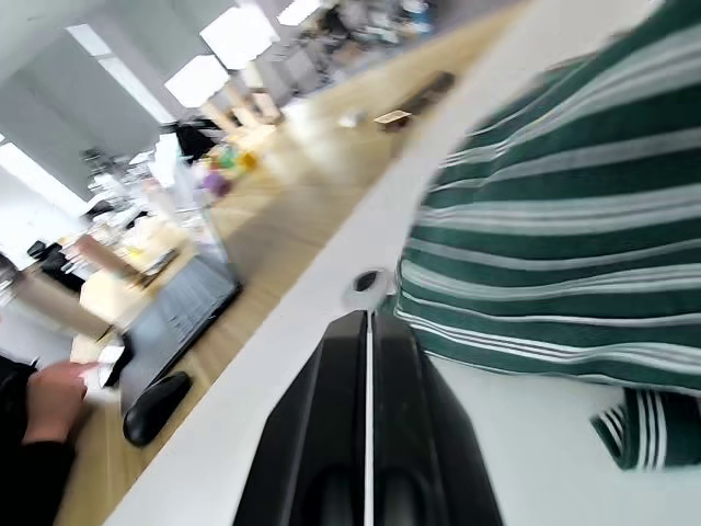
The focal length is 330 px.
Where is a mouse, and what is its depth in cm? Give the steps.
Pixel: (154, 407)
Edges: (141, 394), (169, 417)
Size in pixels = sqrt((169 - 141)**2 + (417 - 394)**2) = 36 px
Real size ~ 4.8 cm
Distance = focal length * real size / size in pixels = 330 * 4.8 / 36 = 44.0 cm
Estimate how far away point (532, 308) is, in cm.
14.7
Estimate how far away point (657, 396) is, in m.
0.158
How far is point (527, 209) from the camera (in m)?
0.133
